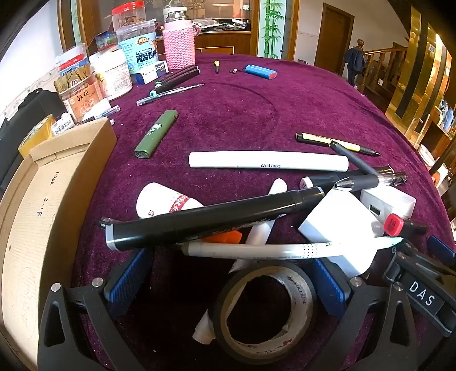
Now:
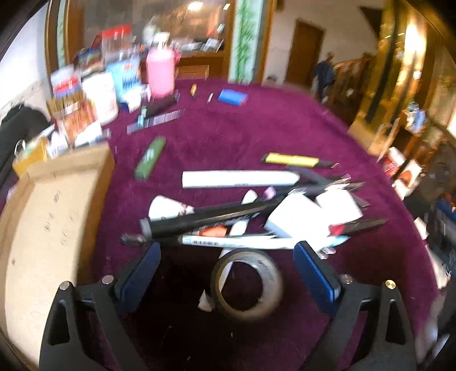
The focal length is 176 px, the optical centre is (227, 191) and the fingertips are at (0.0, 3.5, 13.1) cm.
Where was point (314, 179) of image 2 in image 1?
[362, 166]
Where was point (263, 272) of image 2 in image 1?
[292, 290]
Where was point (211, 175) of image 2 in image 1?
[227, 155]
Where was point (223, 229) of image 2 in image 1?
[237, 232]
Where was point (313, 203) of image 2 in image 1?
[359, 201]
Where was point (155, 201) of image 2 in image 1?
[146, 190]
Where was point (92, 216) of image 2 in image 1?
[77, 200]
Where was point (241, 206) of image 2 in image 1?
[268, 199]
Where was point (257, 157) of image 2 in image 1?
[289, 136]
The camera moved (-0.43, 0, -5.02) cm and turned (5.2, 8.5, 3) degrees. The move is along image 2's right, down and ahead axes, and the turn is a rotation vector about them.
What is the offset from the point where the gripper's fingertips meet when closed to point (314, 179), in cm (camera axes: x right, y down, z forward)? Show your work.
In image 1: (362, 166)
Lens distortion: too large to triangulate
Depth ≈ 20.8 cm
Right of the camera ≈ 11.3 cm
Down from the camera ≈ -1.7 cm
From the fingertips = (right, down, depth) − fingertips = (11.3, -1.7, 20.8) − (0.0, 3.5, 13.1) = (11.3, -5.2, 7.7) cm
Would closing now pinch that exact spot? no
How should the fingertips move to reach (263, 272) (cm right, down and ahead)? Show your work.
In image 1: (292, 290)
Lens distortion: too large to triangulate
Depth ≈ 13.7 cm
Right of the camera ≈ 3.1 cm
Down from the camera ≈ 6.9 cm
From the fingertips = (right, down, depth) − fingertips = (3.1, 6.9, 13.7) − (0.0, 3.5, 13.1) = (3.1, 3.4, 0.6) cm
Would closing now pinch that exact spot? no
